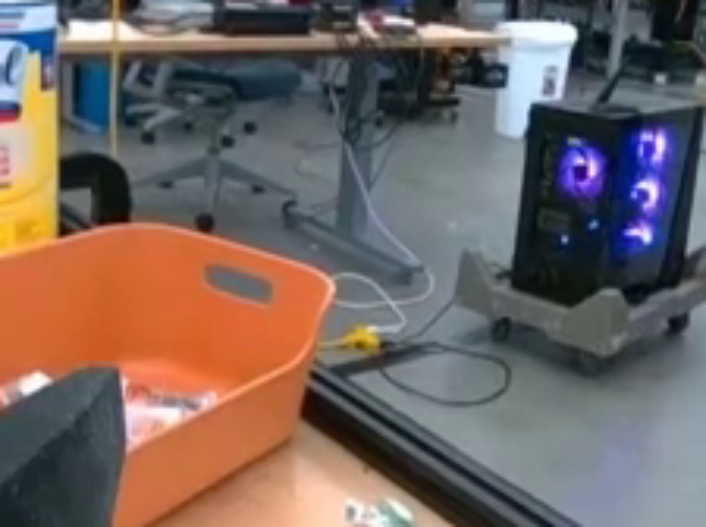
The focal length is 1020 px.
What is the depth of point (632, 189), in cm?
247.4
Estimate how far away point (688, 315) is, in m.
2.761
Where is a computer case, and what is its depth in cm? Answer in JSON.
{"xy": [613, 155], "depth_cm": 240.3}
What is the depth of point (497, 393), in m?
2.369
